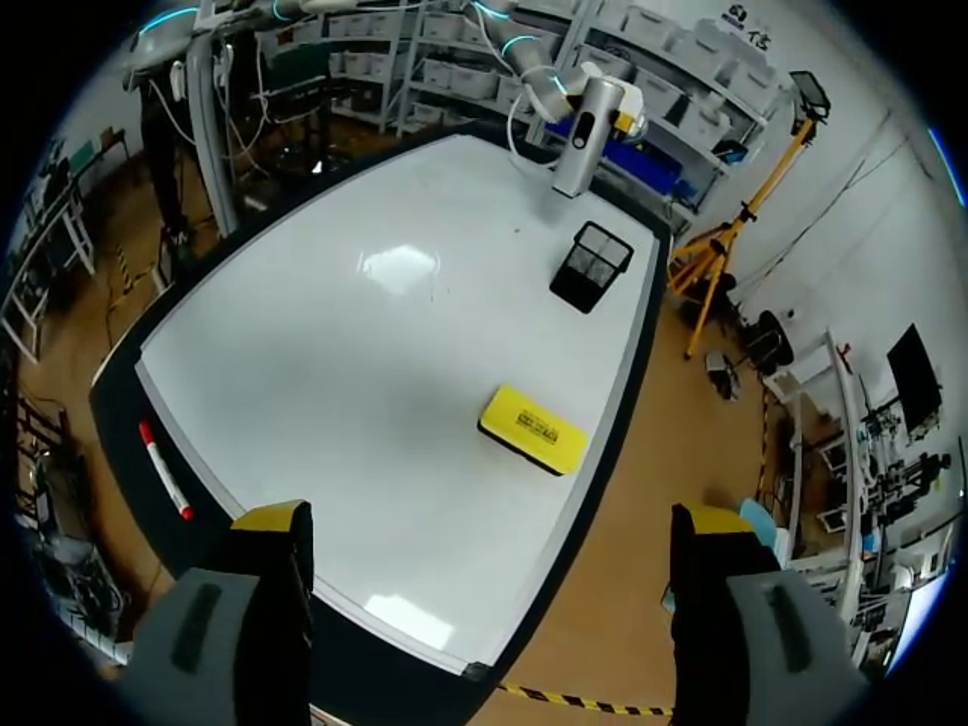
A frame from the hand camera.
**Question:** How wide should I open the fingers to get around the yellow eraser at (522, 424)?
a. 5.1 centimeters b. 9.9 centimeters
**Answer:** a

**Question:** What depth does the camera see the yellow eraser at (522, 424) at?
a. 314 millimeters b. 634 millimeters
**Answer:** a

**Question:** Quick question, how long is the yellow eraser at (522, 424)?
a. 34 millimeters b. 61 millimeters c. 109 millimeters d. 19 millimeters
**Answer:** c

